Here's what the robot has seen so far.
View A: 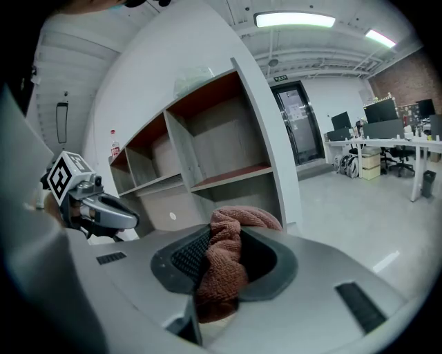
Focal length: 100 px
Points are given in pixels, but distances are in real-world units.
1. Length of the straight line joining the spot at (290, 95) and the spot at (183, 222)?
383.9 cm
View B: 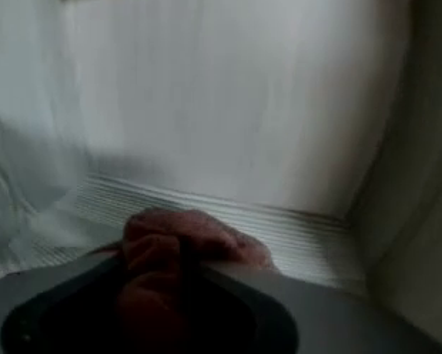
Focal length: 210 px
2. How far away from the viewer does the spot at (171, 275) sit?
8.5 cm
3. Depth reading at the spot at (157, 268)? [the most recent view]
8.4 cm
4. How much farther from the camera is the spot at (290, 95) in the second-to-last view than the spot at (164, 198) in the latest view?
211.1 cm
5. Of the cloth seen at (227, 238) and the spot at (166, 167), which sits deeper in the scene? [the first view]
the spot at (166, 167)
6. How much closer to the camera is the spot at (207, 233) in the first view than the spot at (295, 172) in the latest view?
7.8 cm
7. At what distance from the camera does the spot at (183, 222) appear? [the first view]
55.6 cm
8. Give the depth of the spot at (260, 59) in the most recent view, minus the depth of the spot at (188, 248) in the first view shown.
6.2 cm
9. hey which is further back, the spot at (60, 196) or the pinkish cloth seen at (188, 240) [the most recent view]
the spot at (60, 196)
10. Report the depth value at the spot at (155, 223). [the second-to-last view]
65.9 cm
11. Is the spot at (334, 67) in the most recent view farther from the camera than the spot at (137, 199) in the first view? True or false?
false
